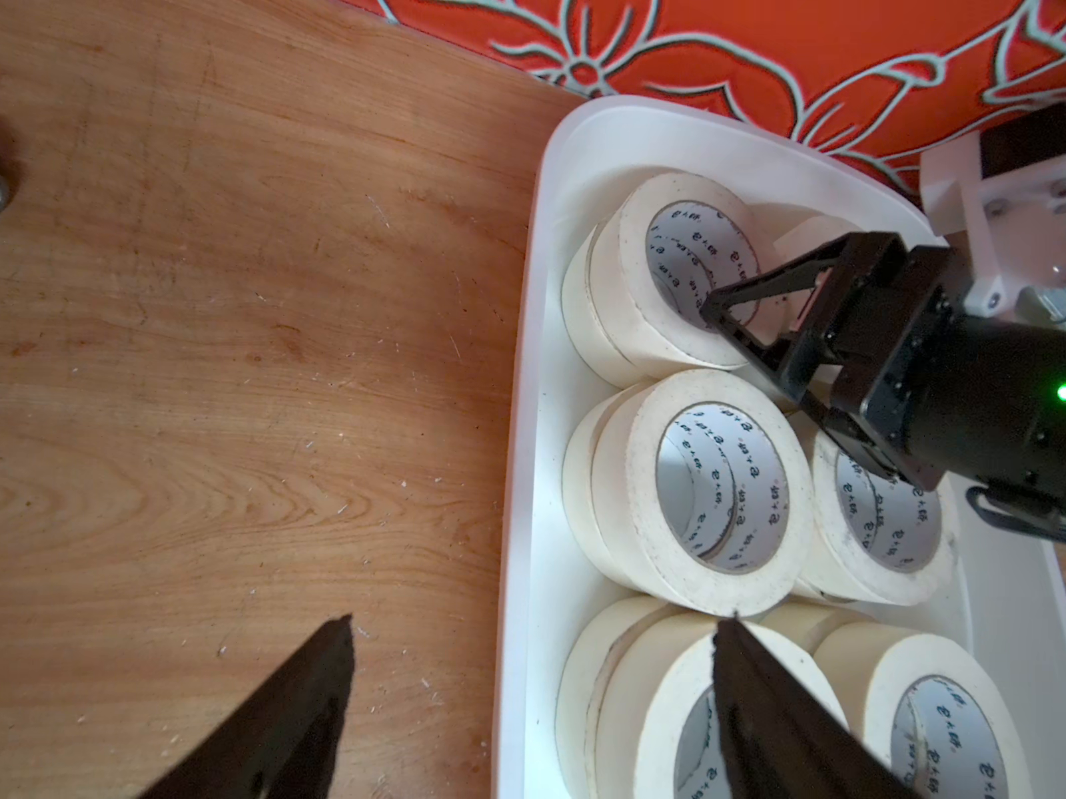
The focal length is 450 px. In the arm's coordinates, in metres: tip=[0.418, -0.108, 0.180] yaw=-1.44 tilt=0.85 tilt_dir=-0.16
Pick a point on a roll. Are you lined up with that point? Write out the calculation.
Roll: pixel (699, 467)
Spot straight below the gripper: (431, 589)
Error right in the image ≈ 0.159 m
Error up in the image ≈ 0.065 m
Image right, in the arm's axes = (cos(yaw), sin(yaw)) = (cos(-1.44), sin(-1.44)) = (0.130, -0.991)
Image up, in the arm's axes = (-sin(yaw), cos(yaw)) = (0.991, 0.130)
Move = error right × image right + error up × image up = 0.159 × (0.130, -0.991) + 0.065 × (0.991, 0.130) = (0.085, -0.149) m
Goal = tip + move = (0.418, -0.108) + (0.085, -0.149) = (0.503, -0.257) m
Length of the move = √(0.085² + (-0.149)²) = 0.172 m
Lined up (within 0.02 m)? 0.172 ≥ 0.02, so no
